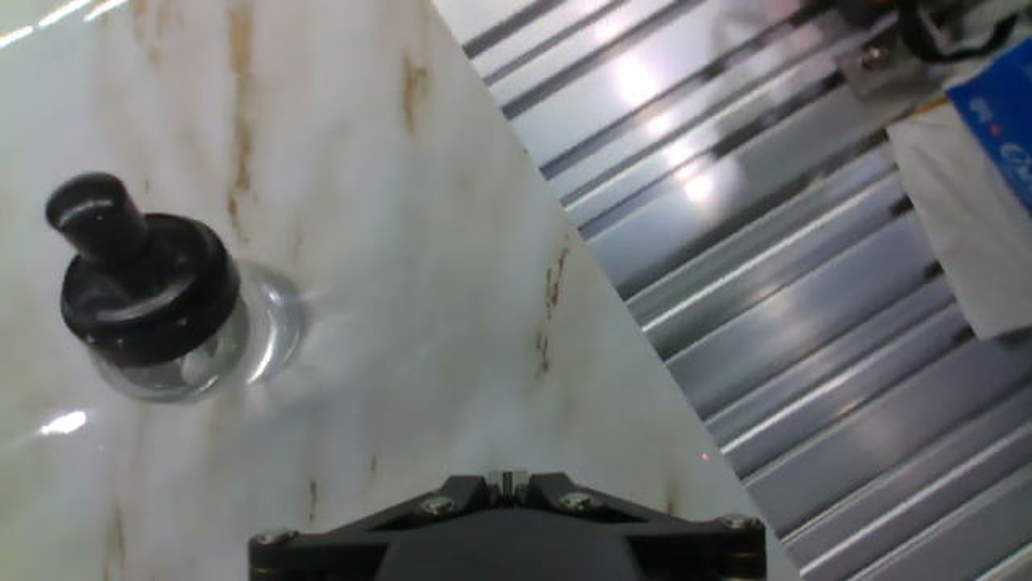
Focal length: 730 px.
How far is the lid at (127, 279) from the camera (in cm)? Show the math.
True span ≈ 5.5 cm
Edge pixels: (91, 347), (162, 215)
Span in the image = sqrt((162 - 91)^2 + (347 - 215)^2) = 150 px
Distance from the camera = focal length * true span / span in the image = 730 * 5.5 / 150 = 26.8 cm
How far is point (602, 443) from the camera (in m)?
0.391
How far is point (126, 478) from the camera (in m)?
0.385
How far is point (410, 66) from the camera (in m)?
0.392
